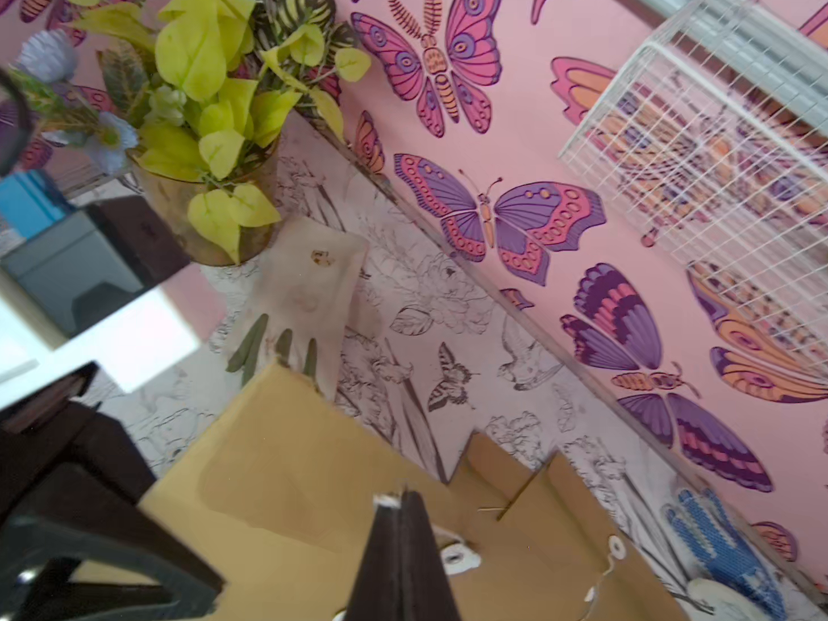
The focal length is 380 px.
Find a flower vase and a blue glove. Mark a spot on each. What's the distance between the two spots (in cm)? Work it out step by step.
Flower vase: at (167, 195), depth ≈ 40.5 cm
Blue glove: at (702, 526), depth ≈ 52.2 cm
Gap in the image plane ≈ 76.5 cm
Depth gap = 52.2 - 40.5 = 11.7 cm
Straight-line distance = √(gap in the image plane² + depth gap²) = √(76.5² + 11.7²) = 77.4 cm
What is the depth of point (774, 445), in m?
0.487
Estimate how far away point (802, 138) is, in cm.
32.2
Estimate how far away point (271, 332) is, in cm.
48.9
